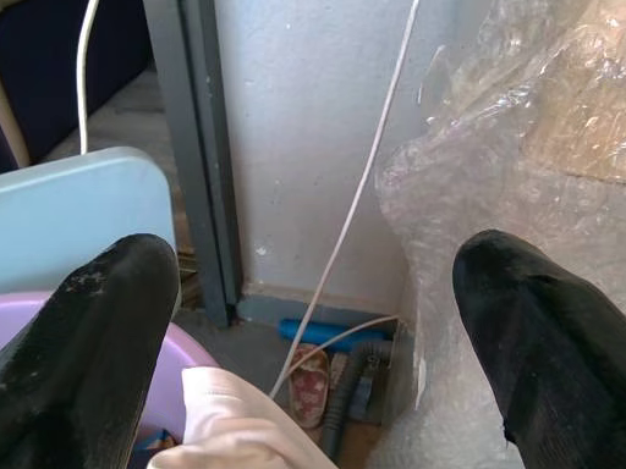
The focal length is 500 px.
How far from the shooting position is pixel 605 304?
0.073m

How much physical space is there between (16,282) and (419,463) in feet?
1.087

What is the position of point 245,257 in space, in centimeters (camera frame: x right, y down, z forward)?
(-13.7, 4.5, 98.8)

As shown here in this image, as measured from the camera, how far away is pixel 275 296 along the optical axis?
100.4 centimetres

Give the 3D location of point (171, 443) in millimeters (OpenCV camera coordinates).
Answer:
(-106, 157, 365)

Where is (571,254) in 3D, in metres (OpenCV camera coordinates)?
(0.081, 0.006, 0.160)

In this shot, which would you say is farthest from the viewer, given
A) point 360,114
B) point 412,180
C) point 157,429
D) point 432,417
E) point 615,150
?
point 360,114

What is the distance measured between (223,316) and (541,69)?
94.0cm

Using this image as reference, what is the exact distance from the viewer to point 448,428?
0.241 meters

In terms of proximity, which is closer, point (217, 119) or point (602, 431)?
point (602, 431)

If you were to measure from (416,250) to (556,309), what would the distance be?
150mm

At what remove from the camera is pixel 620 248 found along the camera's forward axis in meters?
0.153

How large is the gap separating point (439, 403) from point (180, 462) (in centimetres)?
13.3

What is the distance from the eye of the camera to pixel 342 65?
0.729 m

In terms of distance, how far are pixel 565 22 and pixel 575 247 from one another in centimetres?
6.6

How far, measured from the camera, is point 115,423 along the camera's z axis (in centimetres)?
6.9

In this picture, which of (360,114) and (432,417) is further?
(360,114)

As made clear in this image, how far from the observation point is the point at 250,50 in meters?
0.739

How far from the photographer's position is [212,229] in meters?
0.888

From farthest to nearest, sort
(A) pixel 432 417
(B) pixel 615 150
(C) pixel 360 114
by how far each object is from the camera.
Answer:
(C) pixel 360 114 → (A) pixel 432 417 → (B) pixel 615 150

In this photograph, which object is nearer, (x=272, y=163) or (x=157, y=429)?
(x=157, y=429)

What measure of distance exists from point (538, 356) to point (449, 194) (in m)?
0.111

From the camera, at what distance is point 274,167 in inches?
33.66
